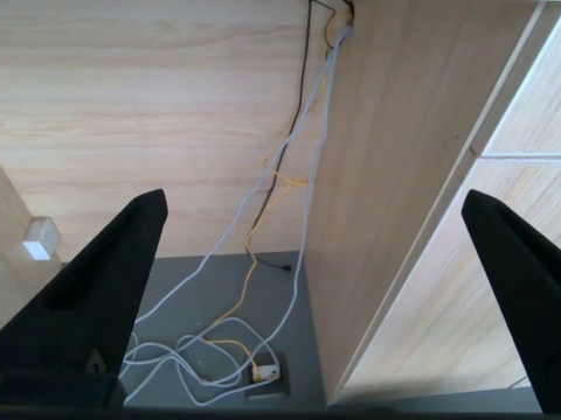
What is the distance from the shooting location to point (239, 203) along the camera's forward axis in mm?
1068

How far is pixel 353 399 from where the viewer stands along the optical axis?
2.766 ft

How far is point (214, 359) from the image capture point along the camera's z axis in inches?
40.38

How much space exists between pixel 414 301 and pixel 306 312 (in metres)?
0.602

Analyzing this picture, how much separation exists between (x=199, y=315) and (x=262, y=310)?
0.565ft

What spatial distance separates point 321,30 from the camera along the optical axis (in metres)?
0.746

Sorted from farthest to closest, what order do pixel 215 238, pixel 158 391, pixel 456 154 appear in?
pixel 215 238
pixel 158 391
pixel 456 154

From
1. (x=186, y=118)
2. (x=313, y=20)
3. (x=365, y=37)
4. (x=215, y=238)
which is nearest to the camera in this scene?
(x=365, y=37)

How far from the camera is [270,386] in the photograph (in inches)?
39.11

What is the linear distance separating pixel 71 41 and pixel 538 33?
2.473 ft

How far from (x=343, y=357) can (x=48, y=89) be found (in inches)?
31.41

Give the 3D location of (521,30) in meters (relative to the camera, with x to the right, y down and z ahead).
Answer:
(0.170, -0.126, 0.285)

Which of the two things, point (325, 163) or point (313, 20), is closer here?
point (313, 20)

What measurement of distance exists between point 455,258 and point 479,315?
0.596 feet

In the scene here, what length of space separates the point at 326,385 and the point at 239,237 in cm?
46.3

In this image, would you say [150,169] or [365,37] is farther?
[150,169]

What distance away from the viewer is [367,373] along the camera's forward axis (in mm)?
739

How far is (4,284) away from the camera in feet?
2.967

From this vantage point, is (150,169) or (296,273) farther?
(296,273)

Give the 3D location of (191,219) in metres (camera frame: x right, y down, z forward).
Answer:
(-0.245, 0.033, 1.100)

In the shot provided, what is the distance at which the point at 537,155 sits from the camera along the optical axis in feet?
1.161

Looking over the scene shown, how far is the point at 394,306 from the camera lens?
1.804 feet

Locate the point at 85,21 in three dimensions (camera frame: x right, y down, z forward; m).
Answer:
(-0.344, -0.332, 0.730)
